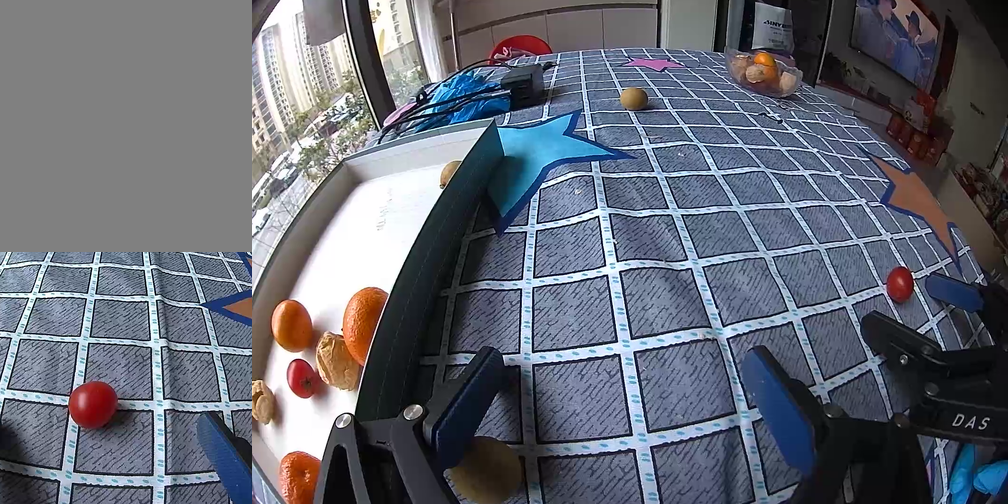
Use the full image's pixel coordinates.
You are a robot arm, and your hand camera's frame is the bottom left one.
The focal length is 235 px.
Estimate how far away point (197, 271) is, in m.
0.19
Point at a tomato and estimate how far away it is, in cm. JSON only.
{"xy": [93, 405], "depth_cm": 10.0}
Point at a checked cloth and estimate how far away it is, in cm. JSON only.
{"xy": [119, 283], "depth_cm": 17.3}
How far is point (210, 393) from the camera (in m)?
0.12
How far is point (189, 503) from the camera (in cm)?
8.6
